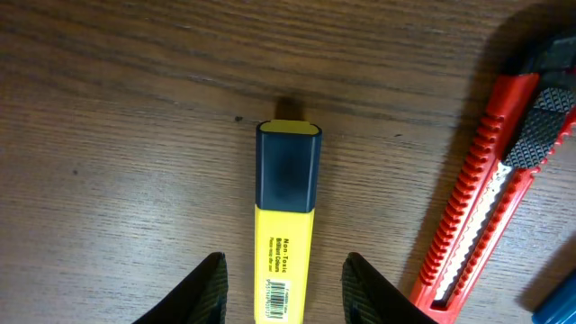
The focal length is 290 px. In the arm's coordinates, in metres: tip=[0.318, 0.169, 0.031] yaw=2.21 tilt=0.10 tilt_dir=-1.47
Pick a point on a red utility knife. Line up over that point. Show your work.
Red utility knife: at (528, 120)
Going straight down, the gripper lands at: (291, 220)
Offset right in the picture ≈ 0.082 m
Offset up in the picture ≈ 0.043 m
Picture right, in the arm's axes = (cos(yaw), sin(yaw)) = (cos(2.21), sin(2.21)) = (-0.597, 0.803)
Picture up, in the arm's axes = (-sin(yaw), cos(yaw)) = (-0.803, -0.597)
Move = offset right × picture right + offset up × picture up = 0.082 × (-0.597, 0.803) + 0.043 × (-0.803, -0.597) = (-0.083, 0.040) m
Target = tip + move = (0.318, 0.169) + (-0.083, 0.040) = (0.235, 0.209) m
Length of the move = √((-0.083)² + 0.040²) = 0.092 m
Lined up before moving (within 0.02 m)? 0.092 ≥ 0.02, so no
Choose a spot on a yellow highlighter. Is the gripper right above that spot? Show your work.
Yellow highlighter: at (289, 139)
Going straight down, the gripper lands at: (291, 220)
Offset right in the picture ≈ -0.001 m
Offset up in the picture ≈ 0.036 m
Picture right, in the arm's axes = (cos(yaw), sin(yaw)) = (cos(2.21), sin(2.21)) = (-0.597, 0.803)
Picture up, in the arm's axes = (-sin(yaw), cos(yaw)) = (-0.803, -0.597)
Move = offset right × picture right + offset up × picture up = -0.001 × (-0.597, 0.803) + 0.036 × (-0.803, -0.597) = (-0.028, -0.022) m
Target = tip + move = (0.318, 0.169) + (-0.028, -0.022) = (0.290, 0.147) m
Length of the move = √((-0.028)² + (-0.022)²) = 0.036 m
Lined up (within 0.02 m)? 0.036 ≥ 0.02, so no
